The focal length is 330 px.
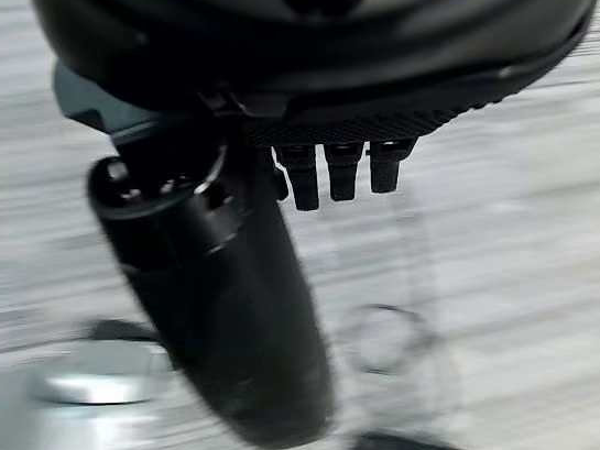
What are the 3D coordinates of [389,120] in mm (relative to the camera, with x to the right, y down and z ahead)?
(18, -22, 68)

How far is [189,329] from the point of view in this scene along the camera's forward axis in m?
0.071

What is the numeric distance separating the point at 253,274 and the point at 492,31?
6.0cm

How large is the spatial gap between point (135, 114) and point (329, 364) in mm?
85

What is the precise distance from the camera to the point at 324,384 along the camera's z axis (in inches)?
3.92

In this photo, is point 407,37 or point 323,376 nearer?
point 407,37

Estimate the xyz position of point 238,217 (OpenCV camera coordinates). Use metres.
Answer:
(-0.012, -0.002, 0.067)

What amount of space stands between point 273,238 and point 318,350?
3.9 centimetres

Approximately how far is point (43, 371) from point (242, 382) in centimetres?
25.1

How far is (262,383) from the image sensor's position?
8.6 cm

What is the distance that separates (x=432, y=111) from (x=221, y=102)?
0.039 meters

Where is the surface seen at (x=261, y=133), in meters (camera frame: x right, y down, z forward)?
(-0.008, -0.019, 0.067)

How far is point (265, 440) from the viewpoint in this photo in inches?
4.00

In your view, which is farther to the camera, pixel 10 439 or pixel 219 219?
pixel 10 439

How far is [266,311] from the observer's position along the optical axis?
0.076m

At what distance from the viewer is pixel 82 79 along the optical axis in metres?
0.058

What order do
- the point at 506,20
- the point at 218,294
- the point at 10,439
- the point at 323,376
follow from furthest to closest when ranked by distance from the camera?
the point at 10,439 → the point at 323,376 → the point at 218,294 → the point at 506,20

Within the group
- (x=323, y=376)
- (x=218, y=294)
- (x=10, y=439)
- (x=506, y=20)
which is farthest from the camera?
(x=10, y=439)

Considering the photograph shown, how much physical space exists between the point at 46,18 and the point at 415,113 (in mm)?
62

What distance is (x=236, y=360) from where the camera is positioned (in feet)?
0.261

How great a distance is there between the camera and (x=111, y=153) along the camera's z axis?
595 mm

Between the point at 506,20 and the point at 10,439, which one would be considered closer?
the point at 506,20

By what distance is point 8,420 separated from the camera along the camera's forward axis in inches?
10.17
